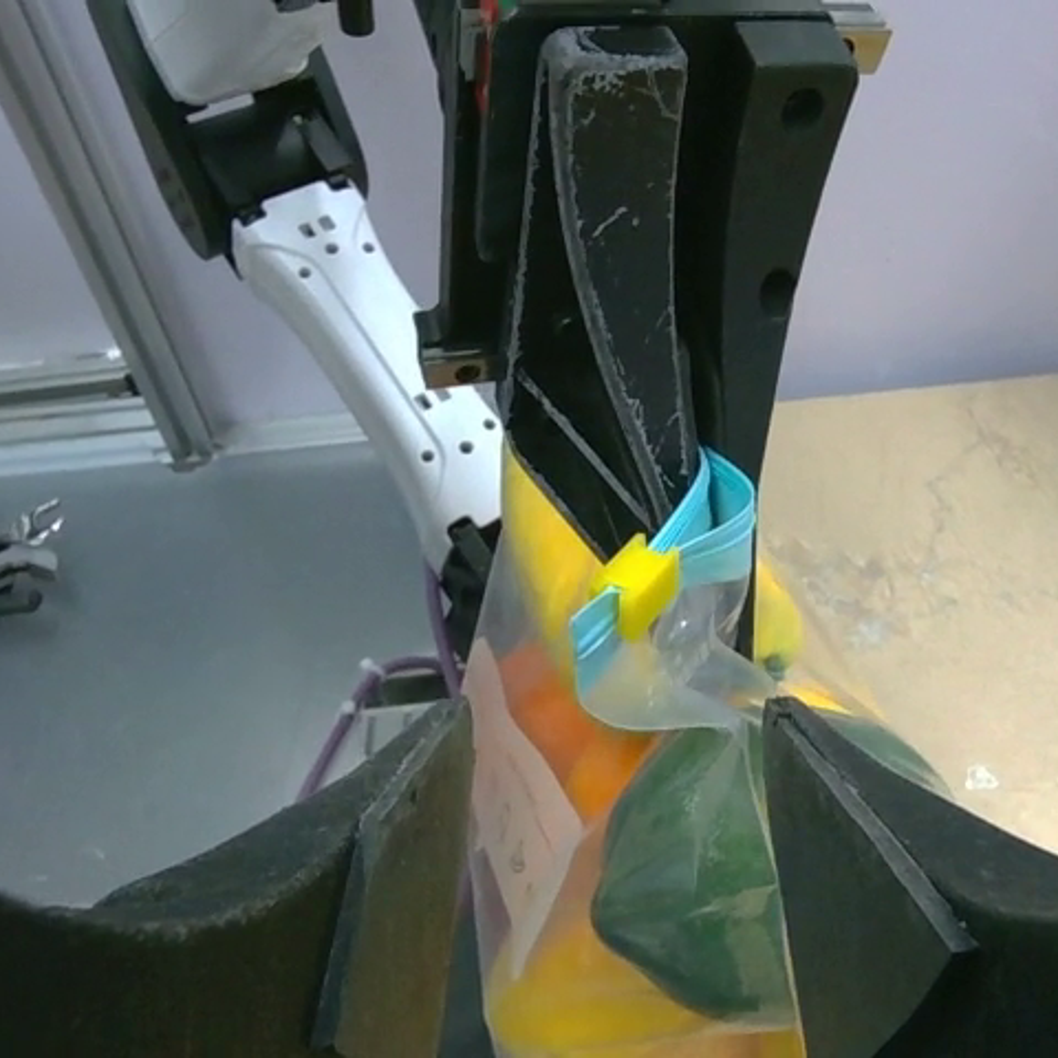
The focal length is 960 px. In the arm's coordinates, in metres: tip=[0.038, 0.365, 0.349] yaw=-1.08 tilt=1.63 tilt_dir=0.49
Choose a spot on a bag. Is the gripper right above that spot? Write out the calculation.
Bag: at (622, 865)
Going straight down, the gripper lands at: (635, 897)
Error right in the image ≈ -0.003 m
Error up in the image ≈ 0.006 m
Image right, in the arm's axes = (cos(yaw), sin(yaw)) = (cos(-1.08), sin(-1.08)) = (0.471, -0.882)
Image up, in the arm's axes = (-sin(yaw), cos(yaw)) = (0.882, 0.471)
Move = error right × image right + error up × image up = -0.003 × (0.471, -0.882) + 0.006 × (0.882, 0.471) = (0.004, 0.005) m
New position = tip + move = (0.038, 0.365) + (0.004, 0.005) = (0.042, 0.370) m
Length of the move = √(0.004² + 0.005²) = 0.006 m
Lined up (within 0.02 m)? 0.006 < 0.02, so yes
